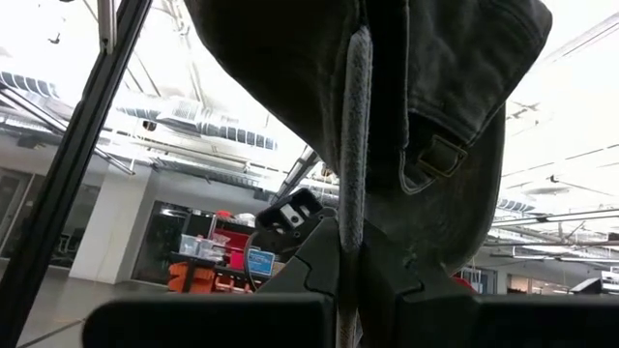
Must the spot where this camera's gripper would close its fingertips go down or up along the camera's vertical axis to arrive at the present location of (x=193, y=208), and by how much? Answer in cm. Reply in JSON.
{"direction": "down", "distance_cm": 51.6}

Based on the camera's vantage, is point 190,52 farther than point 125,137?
No

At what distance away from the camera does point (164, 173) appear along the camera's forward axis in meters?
5.215

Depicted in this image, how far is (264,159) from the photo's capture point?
4.636 m

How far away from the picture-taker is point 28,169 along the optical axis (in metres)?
4.313

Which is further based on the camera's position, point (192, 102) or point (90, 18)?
point (192, 102)

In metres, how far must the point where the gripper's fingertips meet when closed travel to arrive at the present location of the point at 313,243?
0.029

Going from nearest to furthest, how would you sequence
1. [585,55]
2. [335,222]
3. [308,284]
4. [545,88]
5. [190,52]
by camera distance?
[308,284], [335,222], [585,55], [545,88], [190,52]

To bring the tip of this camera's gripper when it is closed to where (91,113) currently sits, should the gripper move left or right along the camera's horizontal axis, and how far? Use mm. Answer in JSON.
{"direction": "left", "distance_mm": 368}

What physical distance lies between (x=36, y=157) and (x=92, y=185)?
802 mm

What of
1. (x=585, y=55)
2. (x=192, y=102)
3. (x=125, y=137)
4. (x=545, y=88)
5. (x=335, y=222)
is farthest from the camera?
(x=125, y=137)

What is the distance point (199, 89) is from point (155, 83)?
59.2cm

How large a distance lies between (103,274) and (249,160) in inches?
107.89

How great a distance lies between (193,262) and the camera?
2.405 m

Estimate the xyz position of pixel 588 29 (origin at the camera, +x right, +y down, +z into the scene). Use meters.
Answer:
(2.002, -1.056, 2.233)

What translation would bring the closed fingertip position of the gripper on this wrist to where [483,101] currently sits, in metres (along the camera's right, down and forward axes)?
(0.055, -0.047, 0.009)

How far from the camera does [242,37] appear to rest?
9.9cm

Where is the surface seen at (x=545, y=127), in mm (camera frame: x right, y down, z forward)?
(2453, -511, 3237)

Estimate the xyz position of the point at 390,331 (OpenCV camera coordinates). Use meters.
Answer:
(0.016, 0.032, 0.064)

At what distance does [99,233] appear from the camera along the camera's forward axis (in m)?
4.742

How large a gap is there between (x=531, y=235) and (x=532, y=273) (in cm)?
63.3

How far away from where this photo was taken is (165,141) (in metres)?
4.599

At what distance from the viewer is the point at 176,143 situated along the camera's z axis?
4.635m

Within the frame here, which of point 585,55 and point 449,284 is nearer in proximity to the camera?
point 449,284

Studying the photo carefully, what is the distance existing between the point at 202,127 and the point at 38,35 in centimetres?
179.0

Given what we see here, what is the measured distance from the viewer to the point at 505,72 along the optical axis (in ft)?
0.387

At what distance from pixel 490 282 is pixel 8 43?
22.750 ft
